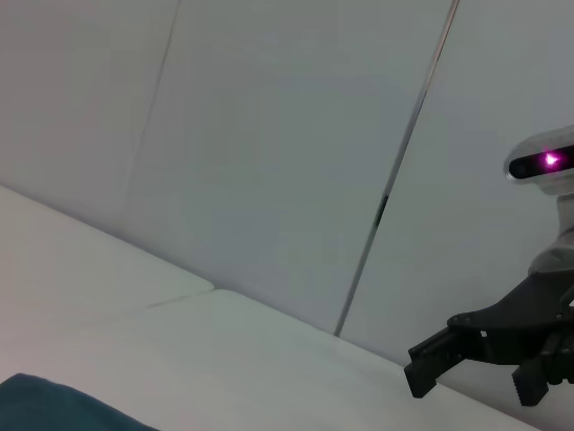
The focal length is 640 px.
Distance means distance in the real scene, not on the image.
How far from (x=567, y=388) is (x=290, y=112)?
0.485 meters

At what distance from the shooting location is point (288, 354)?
2.375 feet

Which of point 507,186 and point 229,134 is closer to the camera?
point 507,186

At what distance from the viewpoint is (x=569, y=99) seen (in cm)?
75.2

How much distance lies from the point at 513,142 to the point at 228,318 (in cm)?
40.1

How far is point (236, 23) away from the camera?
890 millimetres

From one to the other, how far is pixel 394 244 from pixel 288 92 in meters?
0.248

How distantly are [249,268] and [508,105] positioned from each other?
39.7 centimetres

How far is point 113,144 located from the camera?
38.13 inches

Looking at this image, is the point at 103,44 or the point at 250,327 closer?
the point at 250,327

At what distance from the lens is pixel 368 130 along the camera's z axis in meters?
0.828

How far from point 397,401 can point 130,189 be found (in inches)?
19.80

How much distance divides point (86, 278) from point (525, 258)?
52.1 cm

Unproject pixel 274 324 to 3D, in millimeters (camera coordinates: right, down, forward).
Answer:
(-16, 139, 812)

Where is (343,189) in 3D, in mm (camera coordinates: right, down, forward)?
(75, -35, 842)

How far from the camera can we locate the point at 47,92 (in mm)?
1006

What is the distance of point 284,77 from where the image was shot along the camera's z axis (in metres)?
0.866

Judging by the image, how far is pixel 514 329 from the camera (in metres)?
0.432

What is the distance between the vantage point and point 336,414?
0.612m

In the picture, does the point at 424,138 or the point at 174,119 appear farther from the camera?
the point at 174,119

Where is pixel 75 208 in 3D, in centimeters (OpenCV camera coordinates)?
(-33.2, -1.2, 99.9)
